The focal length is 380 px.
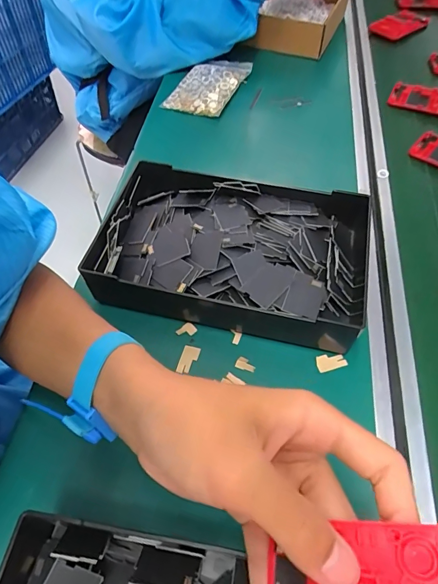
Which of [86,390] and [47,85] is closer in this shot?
[86,390]

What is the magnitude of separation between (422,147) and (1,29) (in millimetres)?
1374

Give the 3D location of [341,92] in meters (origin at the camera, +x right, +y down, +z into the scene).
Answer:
(0.180, -0.293, 0.564)

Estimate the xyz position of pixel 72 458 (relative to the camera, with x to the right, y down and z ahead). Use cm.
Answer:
(-12.0, 13.6, 31.5)

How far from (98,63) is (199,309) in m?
0.646

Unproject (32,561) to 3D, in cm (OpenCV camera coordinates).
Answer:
(-12.5, 18.0, 25.6)

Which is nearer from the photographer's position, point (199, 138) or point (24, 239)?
point (24, 239)

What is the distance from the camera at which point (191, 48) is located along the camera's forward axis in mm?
621

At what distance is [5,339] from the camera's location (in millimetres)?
304

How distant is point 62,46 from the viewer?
0.804 m

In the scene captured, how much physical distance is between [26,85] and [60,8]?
2.635 ft

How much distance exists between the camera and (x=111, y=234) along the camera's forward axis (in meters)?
0.380

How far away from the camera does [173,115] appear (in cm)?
77.4

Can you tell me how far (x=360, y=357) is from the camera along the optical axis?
13.84 inches

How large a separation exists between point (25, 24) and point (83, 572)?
1.569 metres

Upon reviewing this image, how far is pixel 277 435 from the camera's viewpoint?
18.5 centimetres

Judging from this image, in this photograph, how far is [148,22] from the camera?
1.943 ft

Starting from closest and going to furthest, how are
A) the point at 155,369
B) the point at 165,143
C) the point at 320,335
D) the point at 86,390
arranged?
the point at 155,369, the point at 86,390, the point at 320,335, the point at 165,143

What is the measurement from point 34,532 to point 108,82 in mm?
806

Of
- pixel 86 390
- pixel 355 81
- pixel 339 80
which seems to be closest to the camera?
pixel 86 390

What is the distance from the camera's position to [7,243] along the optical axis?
0.262 metres

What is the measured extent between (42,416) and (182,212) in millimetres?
235

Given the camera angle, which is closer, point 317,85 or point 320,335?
point 320,335
